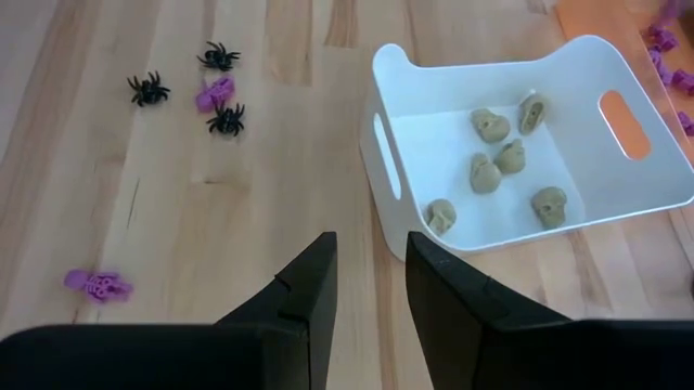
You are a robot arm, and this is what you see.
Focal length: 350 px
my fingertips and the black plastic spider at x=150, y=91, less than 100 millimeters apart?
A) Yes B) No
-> B
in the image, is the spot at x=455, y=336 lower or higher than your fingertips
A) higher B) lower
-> B
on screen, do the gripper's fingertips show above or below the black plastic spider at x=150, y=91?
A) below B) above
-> A
